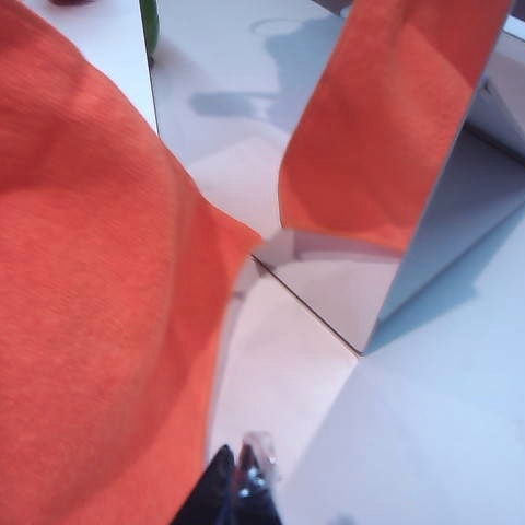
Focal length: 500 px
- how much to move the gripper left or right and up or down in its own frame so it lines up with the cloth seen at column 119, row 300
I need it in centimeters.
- 7.2 cm to the left, 5.7 cm down
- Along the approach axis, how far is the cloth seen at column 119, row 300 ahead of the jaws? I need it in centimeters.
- Approximately 12.7 cm
